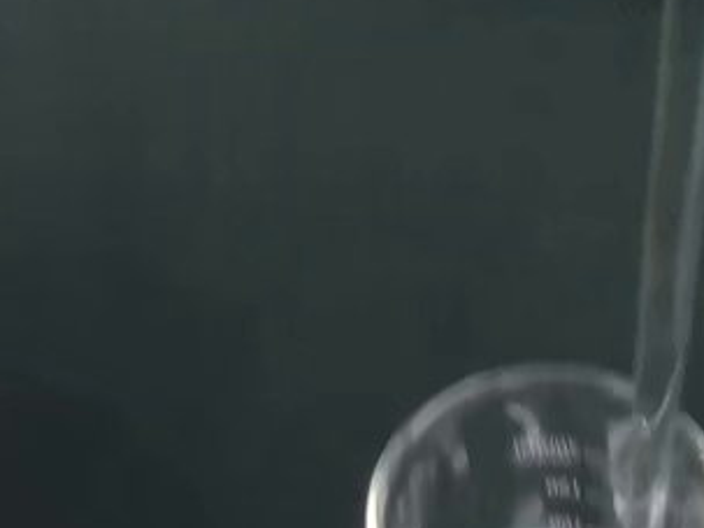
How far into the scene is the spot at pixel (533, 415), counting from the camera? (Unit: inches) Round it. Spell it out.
eleven inches
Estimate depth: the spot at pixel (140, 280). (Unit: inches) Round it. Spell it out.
seventeen inches
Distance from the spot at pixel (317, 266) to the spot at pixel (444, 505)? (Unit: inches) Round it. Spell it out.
six inches
